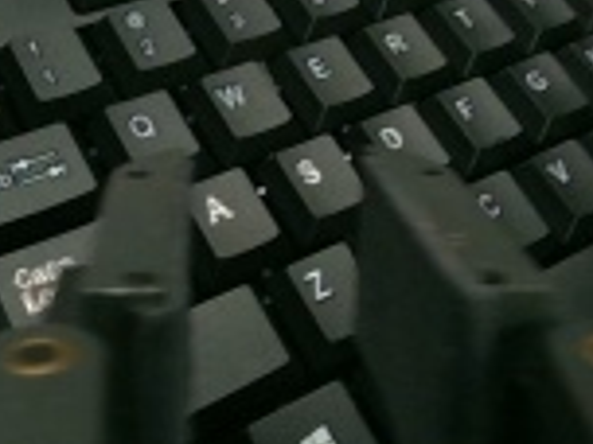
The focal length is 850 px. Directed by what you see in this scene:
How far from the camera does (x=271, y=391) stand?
133 millimetres

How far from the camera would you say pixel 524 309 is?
77 millimetres

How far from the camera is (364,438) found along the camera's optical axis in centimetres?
13.0

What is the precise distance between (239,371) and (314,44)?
6.7 cm

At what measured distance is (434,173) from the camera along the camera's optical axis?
10.1 cm

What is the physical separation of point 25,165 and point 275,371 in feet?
0.168

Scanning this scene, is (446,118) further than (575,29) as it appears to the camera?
No

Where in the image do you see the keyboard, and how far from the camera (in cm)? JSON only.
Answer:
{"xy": [474, 21], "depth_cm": 17.8}

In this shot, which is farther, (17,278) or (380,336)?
(17,278)

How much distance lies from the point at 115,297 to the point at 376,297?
0.035 m

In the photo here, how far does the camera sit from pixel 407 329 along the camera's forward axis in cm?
9.0

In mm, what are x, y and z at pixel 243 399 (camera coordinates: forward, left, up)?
(129, 8, -26)

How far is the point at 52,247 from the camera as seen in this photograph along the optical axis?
0.128m

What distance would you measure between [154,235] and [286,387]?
56 millimetres

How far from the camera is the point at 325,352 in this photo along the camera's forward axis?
0.135 meters

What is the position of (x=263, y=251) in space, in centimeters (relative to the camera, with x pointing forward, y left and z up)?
(14.0, 0.6, -0.5)

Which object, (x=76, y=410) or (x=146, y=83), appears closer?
(x=76, y=410)

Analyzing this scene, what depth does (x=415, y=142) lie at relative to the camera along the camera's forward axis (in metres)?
0.158
